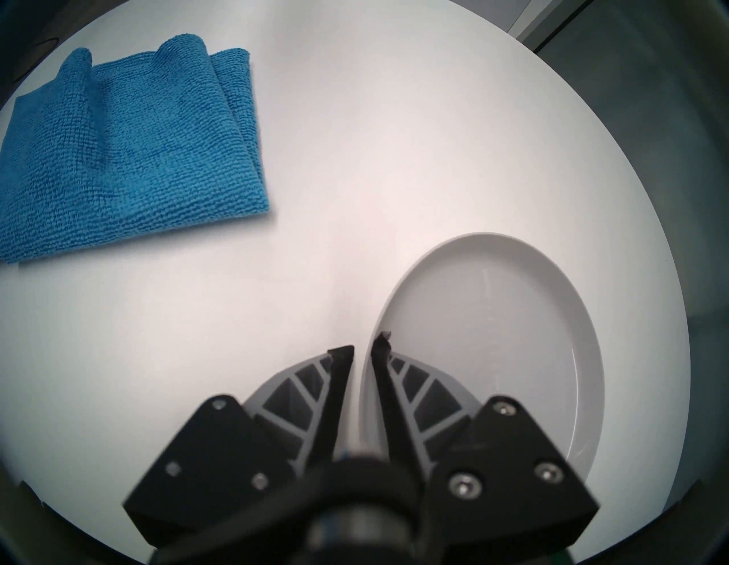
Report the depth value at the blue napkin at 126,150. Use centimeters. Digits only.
10.6
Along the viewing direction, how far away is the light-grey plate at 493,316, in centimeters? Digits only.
16.0
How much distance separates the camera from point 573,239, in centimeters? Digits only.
23.0
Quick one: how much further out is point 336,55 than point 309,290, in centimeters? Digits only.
5.0
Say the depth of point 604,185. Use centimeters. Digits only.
29.4
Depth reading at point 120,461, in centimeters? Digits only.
8.6
